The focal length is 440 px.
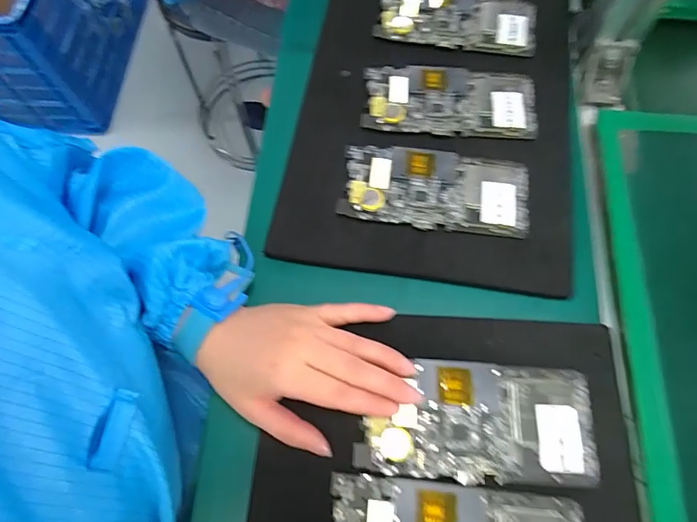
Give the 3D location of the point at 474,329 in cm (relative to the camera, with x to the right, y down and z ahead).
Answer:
(9.2, 5.0, 32.0)

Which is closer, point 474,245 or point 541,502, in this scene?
point 541,502

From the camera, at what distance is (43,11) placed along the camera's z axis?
104.8cm

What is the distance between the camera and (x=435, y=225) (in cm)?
36.5

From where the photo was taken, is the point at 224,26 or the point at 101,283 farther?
the point at 224,26

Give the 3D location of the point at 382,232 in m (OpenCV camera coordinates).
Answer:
(0.028, -0.024, 0.364)

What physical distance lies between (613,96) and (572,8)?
113mm

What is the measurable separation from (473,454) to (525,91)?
1.039 ft

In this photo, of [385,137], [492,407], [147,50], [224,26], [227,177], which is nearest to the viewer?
[492,407]

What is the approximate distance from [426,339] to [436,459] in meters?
0.077

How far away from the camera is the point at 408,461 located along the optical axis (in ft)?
0.926

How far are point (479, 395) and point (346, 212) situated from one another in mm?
175

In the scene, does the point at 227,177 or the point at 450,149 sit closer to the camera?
the point at 450,149

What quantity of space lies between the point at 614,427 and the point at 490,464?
95 mm

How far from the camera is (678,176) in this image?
1.218 ft

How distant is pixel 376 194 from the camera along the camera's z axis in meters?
0.372

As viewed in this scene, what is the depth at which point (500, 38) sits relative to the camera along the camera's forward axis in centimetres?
42.6

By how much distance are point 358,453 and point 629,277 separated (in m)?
0.270

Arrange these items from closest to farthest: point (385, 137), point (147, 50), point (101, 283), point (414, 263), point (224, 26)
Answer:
point (101, 283) < point (414, 263) < point (385, 137) < point (224, 26) < point (147, 50)

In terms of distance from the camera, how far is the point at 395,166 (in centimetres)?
37.9

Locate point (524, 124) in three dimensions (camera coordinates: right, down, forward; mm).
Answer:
(158, -123, 396)

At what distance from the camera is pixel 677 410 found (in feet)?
1.131

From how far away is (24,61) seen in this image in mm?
1047
